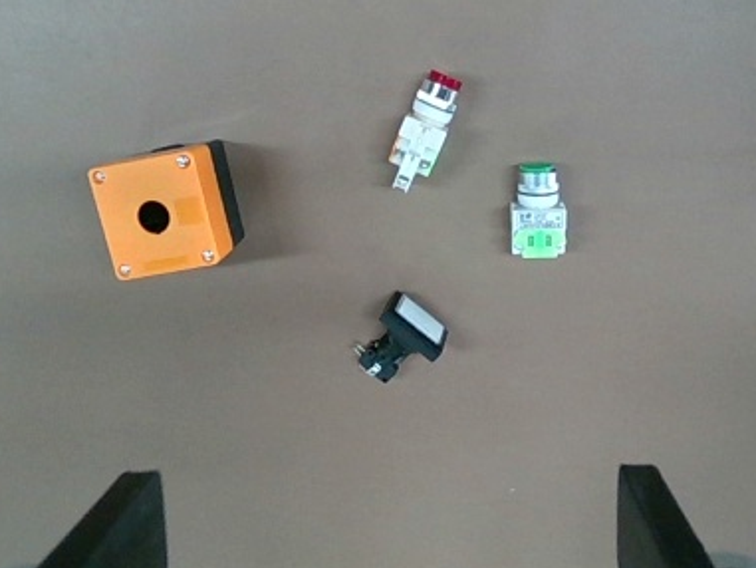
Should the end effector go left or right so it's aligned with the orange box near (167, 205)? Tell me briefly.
Confirmed: left.
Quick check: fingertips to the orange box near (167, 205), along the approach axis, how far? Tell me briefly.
Estimated 339 mm.
